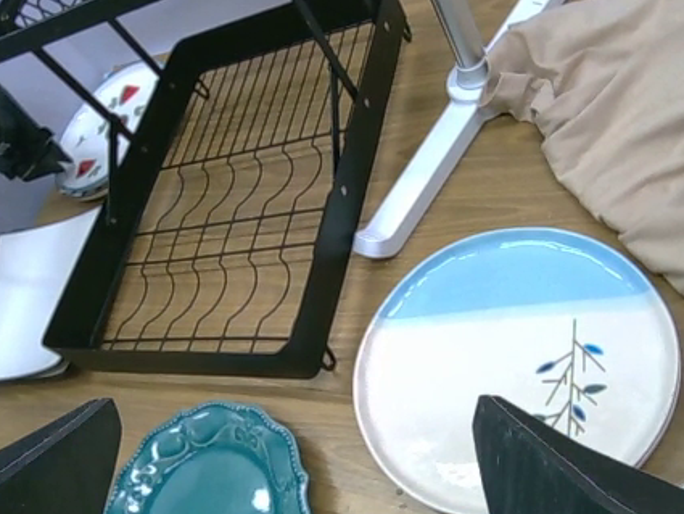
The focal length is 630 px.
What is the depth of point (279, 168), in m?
0.64
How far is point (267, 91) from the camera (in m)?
0.71
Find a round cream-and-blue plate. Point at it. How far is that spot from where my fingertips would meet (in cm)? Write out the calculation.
Where the fingertips would meet: at (292, 412), depth ≈ 14.9 cm
Round cream-and-blue plate: at (541, 318), depth ≈ 42.0 cm
Forward = object depth - fingertip depth = 42.0 - 14.9 = 27.1 cm
Right of the fingertips ≈ 15.5 cm
Down from the fingertips ≈ -2.7 cm
Total distance = √(forward² + right² + down²) = √(27.1² + 15.5² + (-2.7)²) = 31.3 cm
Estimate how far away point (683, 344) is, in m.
0.39
